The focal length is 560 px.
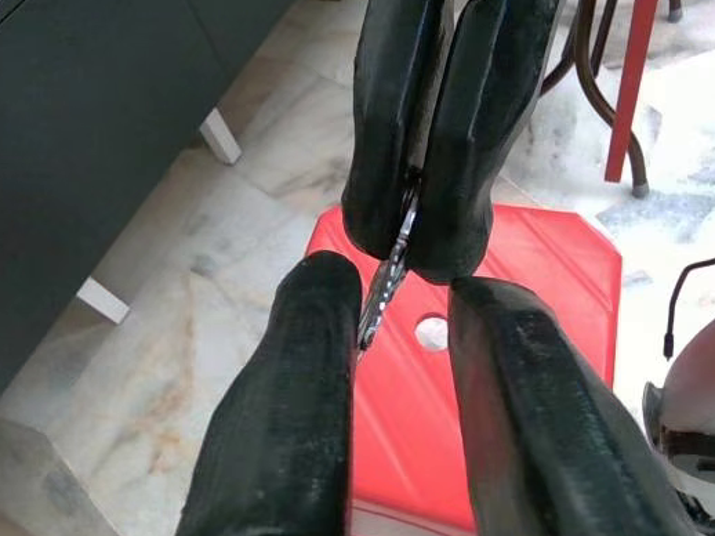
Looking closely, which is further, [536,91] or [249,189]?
[249,189]

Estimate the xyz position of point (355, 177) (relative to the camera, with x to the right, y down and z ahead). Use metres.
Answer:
(-0.001, -0.015, 0.095)

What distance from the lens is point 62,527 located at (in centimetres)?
88.9

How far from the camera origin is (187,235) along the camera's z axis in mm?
1110

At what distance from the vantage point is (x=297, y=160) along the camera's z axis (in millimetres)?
1136

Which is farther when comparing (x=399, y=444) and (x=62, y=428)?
(x=62, y=428)

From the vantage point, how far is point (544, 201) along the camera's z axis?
962 millimetres

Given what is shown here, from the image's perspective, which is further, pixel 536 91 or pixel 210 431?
pixel 536 91

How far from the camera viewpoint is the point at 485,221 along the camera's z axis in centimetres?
9.7

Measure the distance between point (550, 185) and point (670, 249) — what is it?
21.7cm

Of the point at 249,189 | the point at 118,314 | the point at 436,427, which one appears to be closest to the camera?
the point at 436,427

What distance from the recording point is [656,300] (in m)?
0.836

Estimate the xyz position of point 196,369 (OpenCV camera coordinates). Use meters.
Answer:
(-0.276, 0.174, 0.964)

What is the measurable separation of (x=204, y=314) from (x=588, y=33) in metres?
0.758

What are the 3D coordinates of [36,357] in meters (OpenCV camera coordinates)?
(-0.606, 0.168, 1.056)

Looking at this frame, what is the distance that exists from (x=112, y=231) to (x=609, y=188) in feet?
2.626

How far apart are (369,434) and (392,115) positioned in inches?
13.97

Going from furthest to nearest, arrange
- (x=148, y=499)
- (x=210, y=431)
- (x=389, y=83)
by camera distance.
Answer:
1. (x=148, y=499)
2. (x=389, y=83)
3. (x=210, y=431)

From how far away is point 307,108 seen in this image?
47.34 inches

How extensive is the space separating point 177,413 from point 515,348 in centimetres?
94.5

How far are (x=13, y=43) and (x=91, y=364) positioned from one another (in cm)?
58.7

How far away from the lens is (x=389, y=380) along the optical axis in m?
0.427

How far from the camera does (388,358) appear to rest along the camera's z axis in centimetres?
43.6
